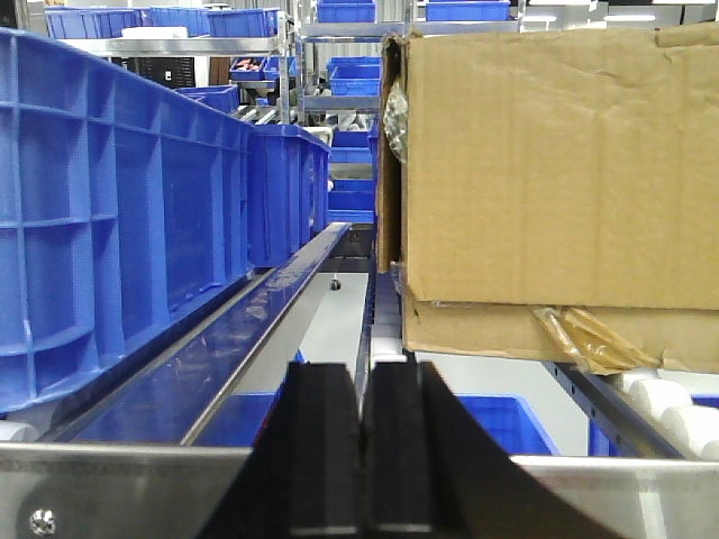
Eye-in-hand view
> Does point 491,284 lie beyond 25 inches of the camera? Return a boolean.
False
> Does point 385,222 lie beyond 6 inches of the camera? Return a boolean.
True
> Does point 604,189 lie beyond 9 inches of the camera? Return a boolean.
True
